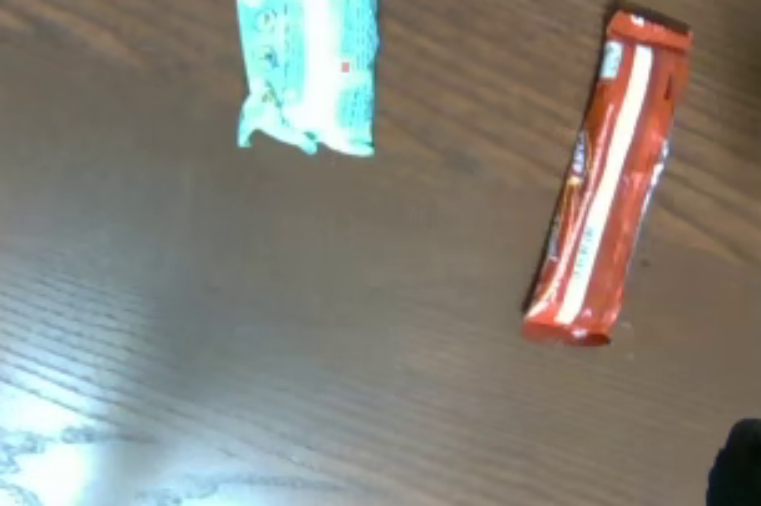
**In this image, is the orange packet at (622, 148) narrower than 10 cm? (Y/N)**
Y

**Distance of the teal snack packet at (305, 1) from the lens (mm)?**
385 mm

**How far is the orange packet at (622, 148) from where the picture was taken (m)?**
0.440 m

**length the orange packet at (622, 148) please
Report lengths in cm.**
18.1 cm

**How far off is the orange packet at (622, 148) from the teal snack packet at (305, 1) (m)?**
0.193 m

